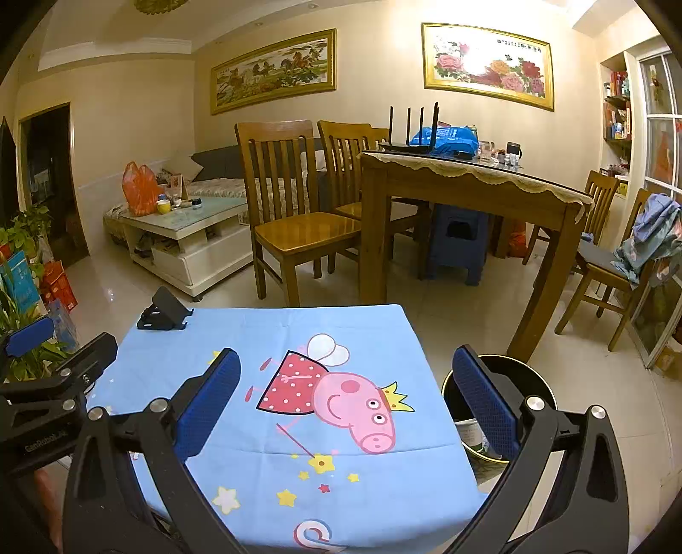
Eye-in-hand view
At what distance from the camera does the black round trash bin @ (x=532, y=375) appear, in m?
I'd estimate 0.396 m.
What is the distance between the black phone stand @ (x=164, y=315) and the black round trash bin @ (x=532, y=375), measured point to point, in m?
Roughly 0.802 m in a straight line.
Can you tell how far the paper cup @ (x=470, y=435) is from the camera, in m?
Looks like 0.435 m.
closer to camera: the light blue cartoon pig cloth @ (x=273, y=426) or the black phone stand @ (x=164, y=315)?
The light blue cartoon pig cloth, by the look of it.
